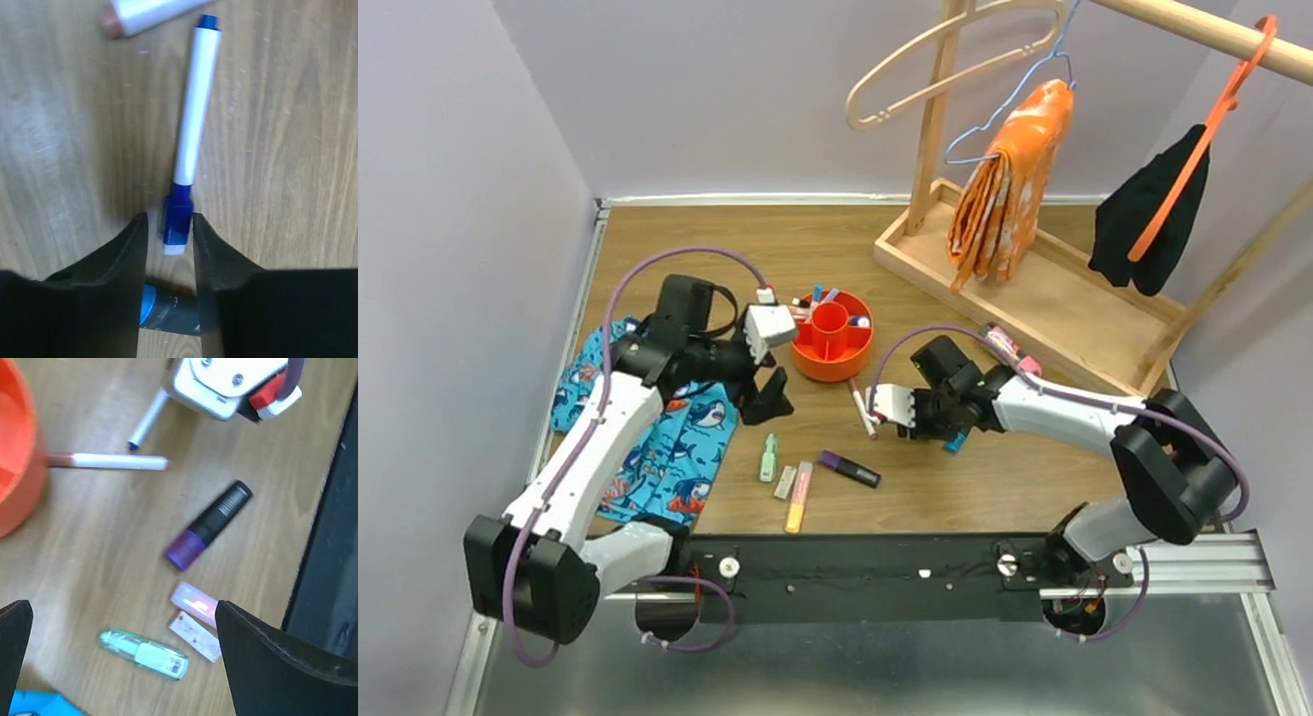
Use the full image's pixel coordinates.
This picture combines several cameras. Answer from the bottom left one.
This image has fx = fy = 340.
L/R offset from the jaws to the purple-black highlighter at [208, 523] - Right: 7 centimetres
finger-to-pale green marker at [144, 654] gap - 16 centimetres
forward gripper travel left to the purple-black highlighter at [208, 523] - 15 centimetres
